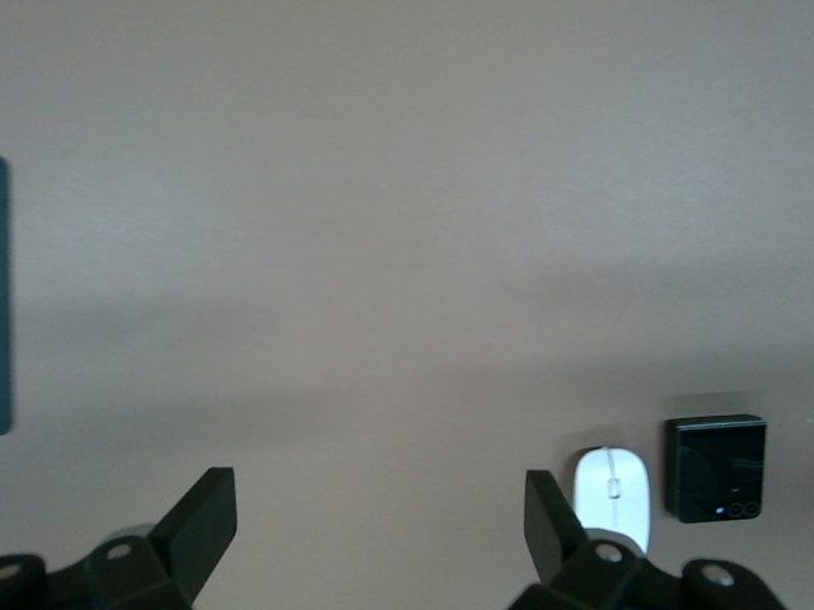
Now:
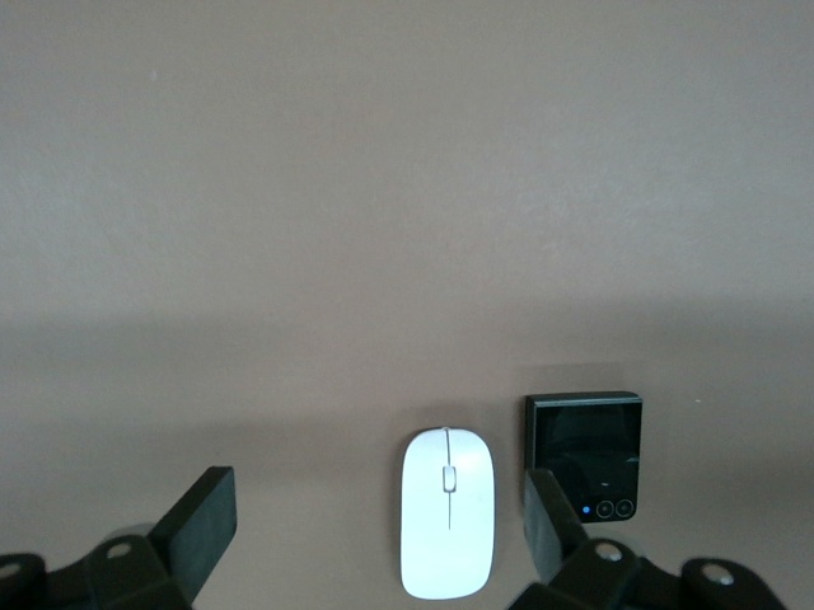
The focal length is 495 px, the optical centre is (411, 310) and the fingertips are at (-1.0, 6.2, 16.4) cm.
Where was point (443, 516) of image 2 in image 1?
[609, 517]
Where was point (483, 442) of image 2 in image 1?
[638, 459]
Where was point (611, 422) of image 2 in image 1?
[739, 440]
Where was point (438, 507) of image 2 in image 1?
[605, 510]
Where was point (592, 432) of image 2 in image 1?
[724, 449]
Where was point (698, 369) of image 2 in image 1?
[811, 395]
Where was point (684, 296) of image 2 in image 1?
[798, 337]
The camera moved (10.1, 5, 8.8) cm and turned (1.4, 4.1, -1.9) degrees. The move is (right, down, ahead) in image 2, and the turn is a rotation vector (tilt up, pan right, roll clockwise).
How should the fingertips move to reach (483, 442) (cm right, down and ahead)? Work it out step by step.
In image 1: (638, 459)
Lens distortion: small
With the camera's turn undone = (638, 459) rotated by (-1.4, -4.1, 1.9) degrees = (593, 474)
Parallax in x = 593 - 483 = 110 px
Pixels from centre = 593 - 411 = 182 px
Depth = (focal length · move right - pixels from centre · move ahead) / parallax = (495 · 10.1 - 182 · 8.8) / 110 = (4999.5 - 1601.6) / 110 = 3397.9 / 110 = 30.9 cm
Right of the camera = (x - centre x) · depth / focal length = (483 - 411) · 30.9 / 495 = 4.5 cm
Down from the camera = (y - centre y) · depth / focal length = (442 - 310) · 30.9 / 495 = 8.2 cm
From the fingertips = (right, down, depth) - fingertips = (4.5, 8.2, 30.9) - (-1.0, 6.2, 16.4) = (5.5, 2.0, 14.5) cm
Would the fingertips close on that exact spot? no
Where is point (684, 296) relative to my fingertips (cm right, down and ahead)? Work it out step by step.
In image 1: (798, 337)
Lens distortion: small
With the camera's turn undone = (798, 337) rotated by (-1.4, -4.1, 1.9) degrees = (743, 359)
Parallax in y = 359 - 296 = 63 px
Pixels from centre = 359 - 310 = 49 px
Depth = (focal length · move down - pixels from centre · move ahead) / parallax = (495 · 5 - 49 · 8.8) / 63 = (2475 - 431.2) / 63 = 2043.8 / 63 = 32.4 cm
Right of the camera ≈ 18.1 cm
Down from the camera ≈ -0.9 cm
From the fingertips = (right, down, depth) - fingertips = (18.1, -0.9, 32.4) - (-1.0, 6.2, 16.4) = (19.1, -7.1, 16.0) cm
Would the fingertips close on that exact spot? no
